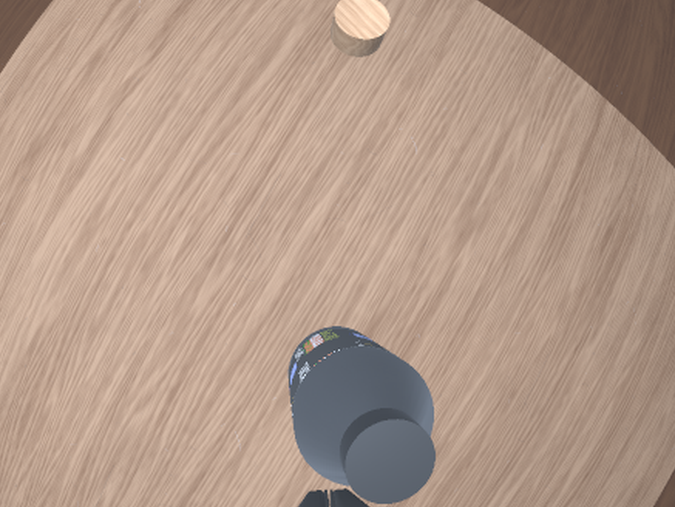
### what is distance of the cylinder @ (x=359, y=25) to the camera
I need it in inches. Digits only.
10.4

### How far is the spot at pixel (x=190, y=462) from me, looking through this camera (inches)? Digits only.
10.2

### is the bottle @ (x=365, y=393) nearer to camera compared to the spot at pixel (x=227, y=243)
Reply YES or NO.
YES

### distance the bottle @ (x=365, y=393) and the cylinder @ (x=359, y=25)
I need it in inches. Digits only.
8.8

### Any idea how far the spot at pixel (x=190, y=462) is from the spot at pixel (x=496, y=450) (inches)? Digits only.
8.3

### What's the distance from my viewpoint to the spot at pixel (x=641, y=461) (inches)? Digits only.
12.0

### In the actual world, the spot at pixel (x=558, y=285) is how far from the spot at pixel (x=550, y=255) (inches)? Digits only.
0.9

